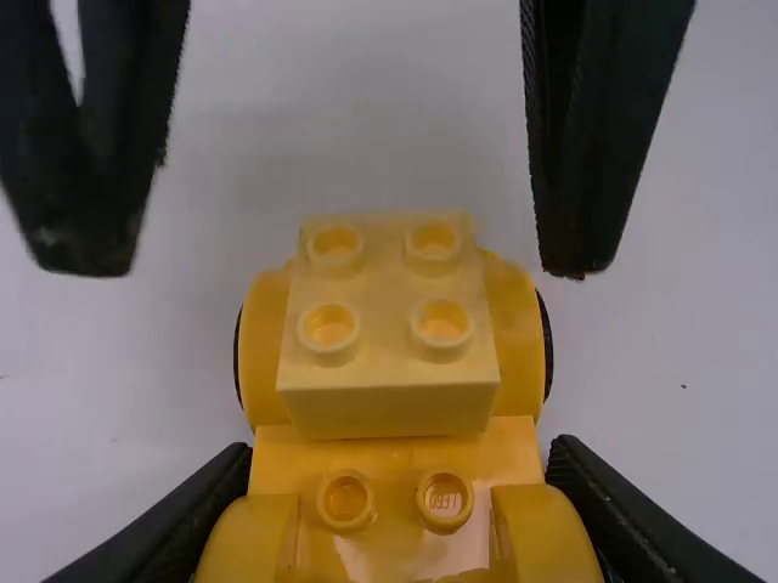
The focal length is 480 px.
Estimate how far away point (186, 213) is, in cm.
14.3
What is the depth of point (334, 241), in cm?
8.3
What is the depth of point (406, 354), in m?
0.07
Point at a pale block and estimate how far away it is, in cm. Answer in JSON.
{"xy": [389, 407], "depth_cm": 7.0}
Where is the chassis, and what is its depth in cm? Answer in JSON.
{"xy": [389, 457], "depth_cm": 7.7}
